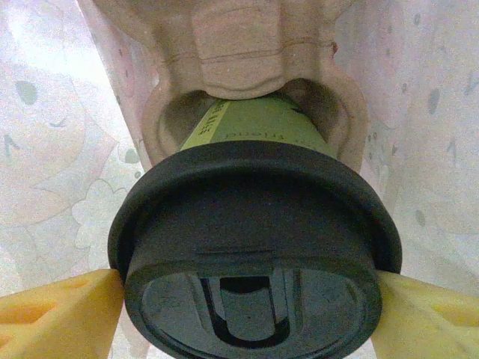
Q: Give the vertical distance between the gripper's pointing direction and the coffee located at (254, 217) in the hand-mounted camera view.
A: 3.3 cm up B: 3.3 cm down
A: A
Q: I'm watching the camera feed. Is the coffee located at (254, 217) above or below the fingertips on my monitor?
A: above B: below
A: A
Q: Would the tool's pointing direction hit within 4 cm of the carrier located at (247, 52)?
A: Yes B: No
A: B
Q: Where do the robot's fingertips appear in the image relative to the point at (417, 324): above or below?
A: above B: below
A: A
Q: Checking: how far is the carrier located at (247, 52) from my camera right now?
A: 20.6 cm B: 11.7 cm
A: B
